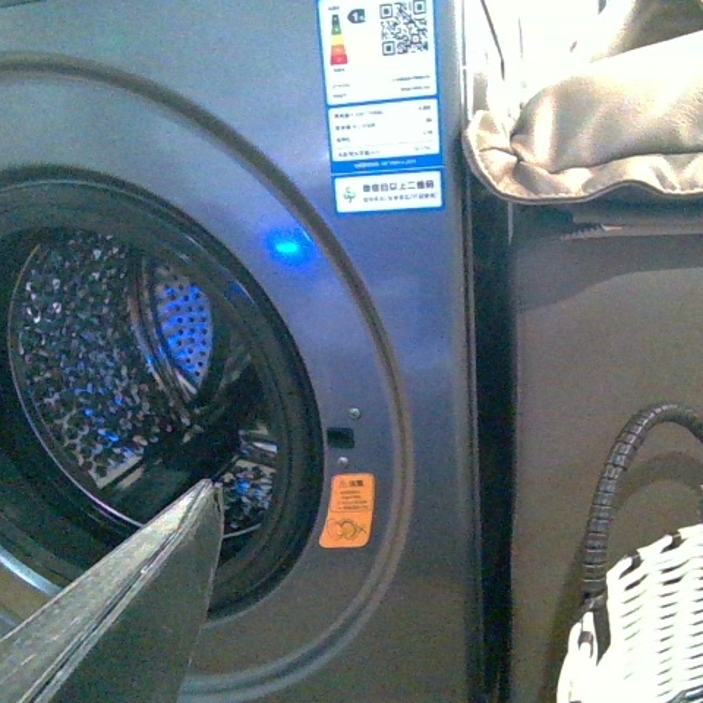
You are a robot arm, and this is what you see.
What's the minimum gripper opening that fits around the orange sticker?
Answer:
Probably around 32 mm.
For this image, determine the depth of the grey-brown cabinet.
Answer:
Roughly 338 mm from the viewpoint.
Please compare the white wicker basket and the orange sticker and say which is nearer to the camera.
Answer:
The white wicker basket is closer.
